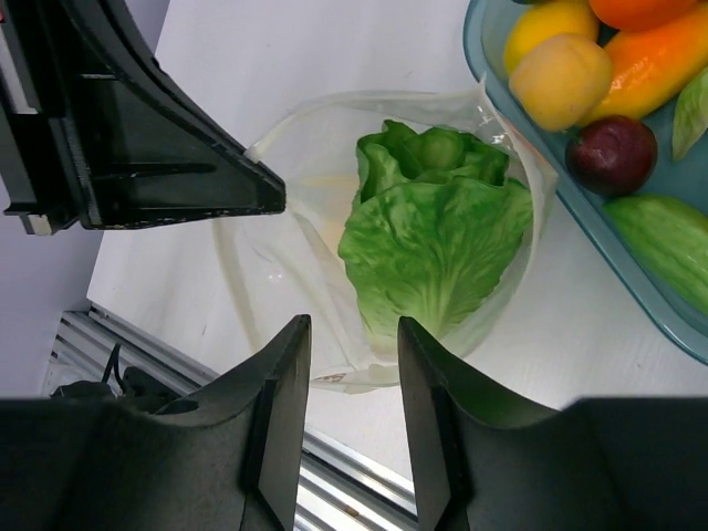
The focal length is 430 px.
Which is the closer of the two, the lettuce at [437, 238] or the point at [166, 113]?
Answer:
the point at [166, 113]
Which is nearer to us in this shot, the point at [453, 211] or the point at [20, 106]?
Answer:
the point at [20, 106]
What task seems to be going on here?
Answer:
A robot seems to be putting lettuce into a plastic bag or taking it out.
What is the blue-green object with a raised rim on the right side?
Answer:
A tray holding produce
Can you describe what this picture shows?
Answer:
Black gripper fingers point toward a head of lettuce on a clear plastic bag on a white table, with another black gripper at the upper left and a blue-green tray of colorful produce at the right.
